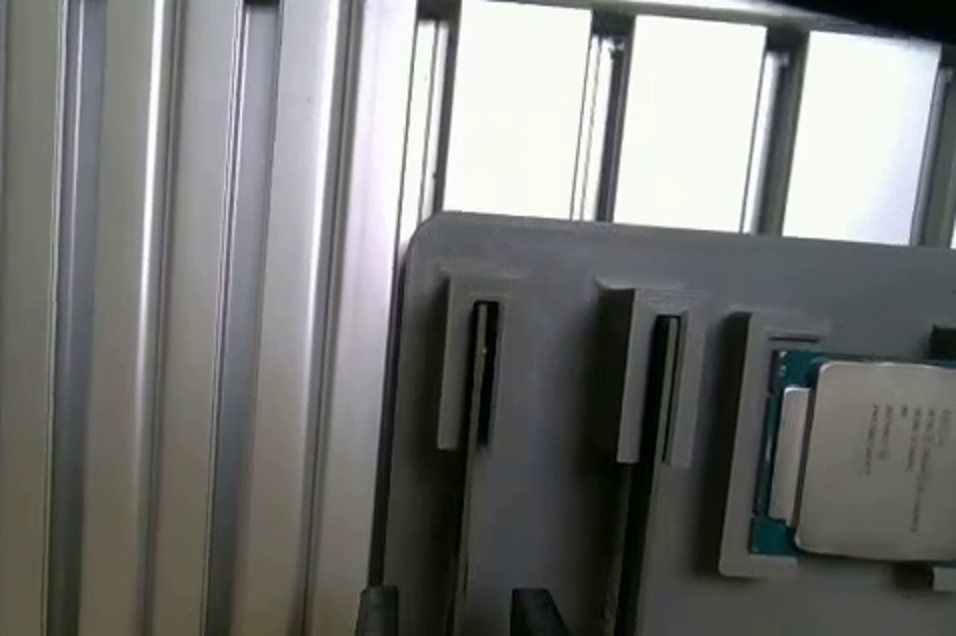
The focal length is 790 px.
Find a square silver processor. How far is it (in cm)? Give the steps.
Pixel: (899, 433)
Edges: (881, 559), (906, 364)
Span in the image = √((906 − 881)² + (559 − 364)²) = 197 px
Actual span ≈ 4.2 cm
Distance from the camera = focal length × actual span ÷ span in the image = 790 × 4.2 ÷ 197 = 16.8 cm
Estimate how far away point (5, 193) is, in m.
0.184
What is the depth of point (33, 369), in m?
0.188
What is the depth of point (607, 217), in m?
0.182
